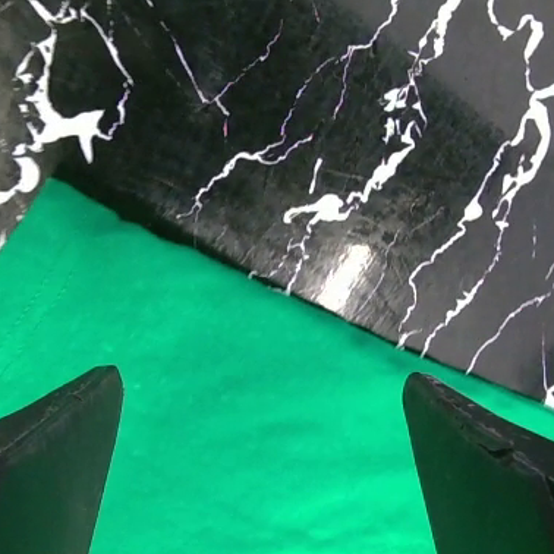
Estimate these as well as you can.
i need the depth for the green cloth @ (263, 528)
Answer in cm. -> 25
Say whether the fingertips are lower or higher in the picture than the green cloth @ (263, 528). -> higher
